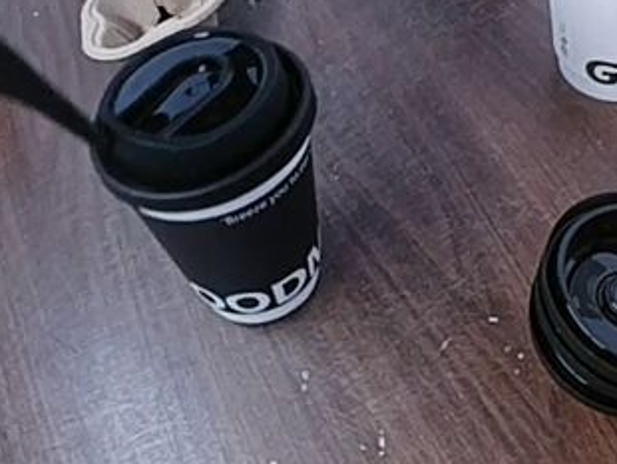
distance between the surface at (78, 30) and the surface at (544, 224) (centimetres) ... 39
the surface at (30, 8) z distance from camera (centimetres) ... 56
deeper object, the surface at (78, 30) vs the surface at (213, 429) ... surface at (78, 30)
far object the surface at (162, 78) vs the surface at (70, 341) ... surface at (70, 341)
